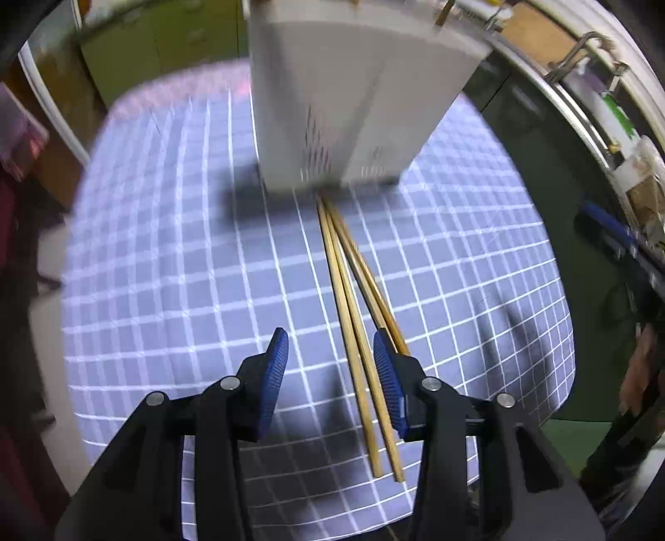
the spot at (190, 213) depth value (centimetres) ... 20.3
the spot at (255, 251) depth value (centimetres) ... 20.3
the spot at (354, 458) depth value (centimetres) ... 16.6
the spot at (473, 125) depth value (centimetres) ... 32.0
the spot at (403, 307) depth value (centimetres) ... 21.0
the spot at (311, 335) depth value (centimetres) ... 19.1
